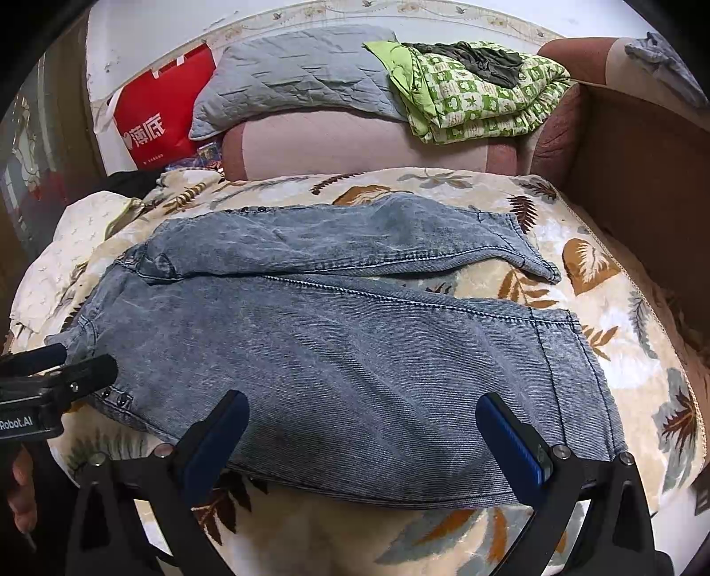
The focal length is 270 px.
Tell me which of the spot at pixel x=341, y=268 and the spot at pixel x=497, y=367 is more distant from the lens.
the spot at pixel x=341, y=268

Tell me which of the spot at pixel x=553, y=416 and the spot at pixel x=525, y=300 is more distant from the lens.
the spot at pixel x=525, y=300

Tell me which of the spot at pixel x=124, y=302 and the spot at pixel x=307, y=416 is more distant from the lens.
the spot at pixel x=124, y=302

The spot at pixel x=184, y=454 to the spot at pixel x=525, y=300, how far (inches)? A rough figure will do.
12 inches

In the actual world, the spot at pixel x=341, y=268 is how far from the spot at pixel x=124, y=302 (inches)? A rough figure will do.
10 inches

